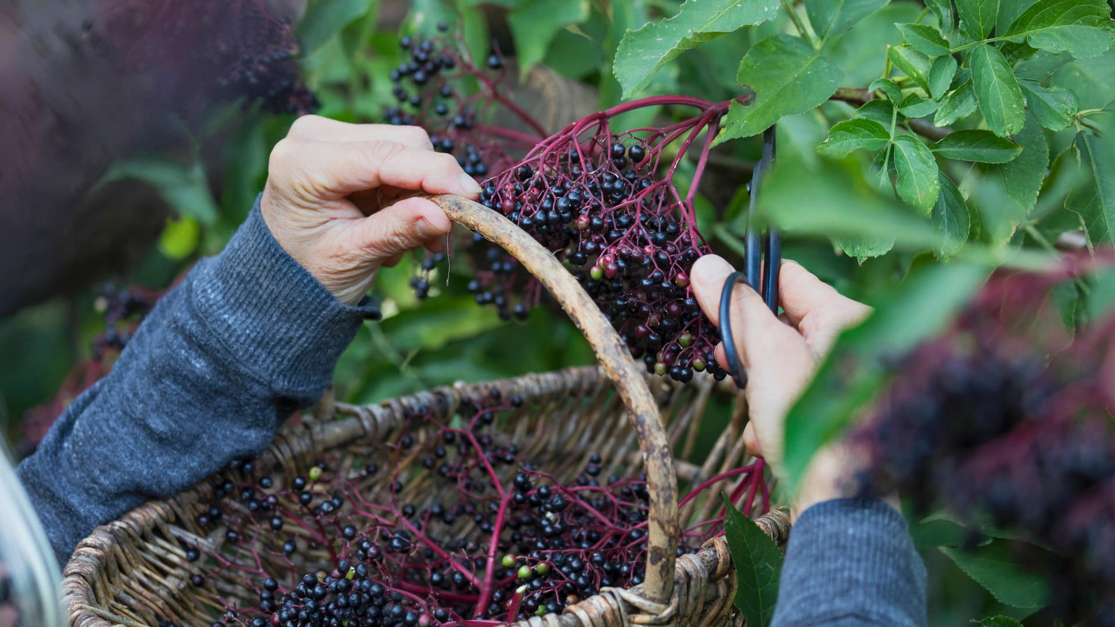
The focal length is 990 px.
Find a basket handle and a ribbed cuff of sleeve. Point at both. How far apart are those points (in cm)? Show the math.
Basket handle: pixel (614, 371), depth ≈ 46.4 cm
Ribbed cuff of sleeve: pixel (274, 310), depth ≈ 61.5 cm
Difference in the image plane ≈ 20.4 cm
Depth difference = 61.5 - 46.4 = 15.1 cm
Total distance = √(difference in the image plane² + depth difference²) = √(20.4² + 15.1²) = 25.4 cm
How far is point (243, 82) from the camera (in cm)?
80.0
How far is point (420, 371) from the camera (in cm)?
87.9
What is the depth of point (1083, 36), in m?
0.50
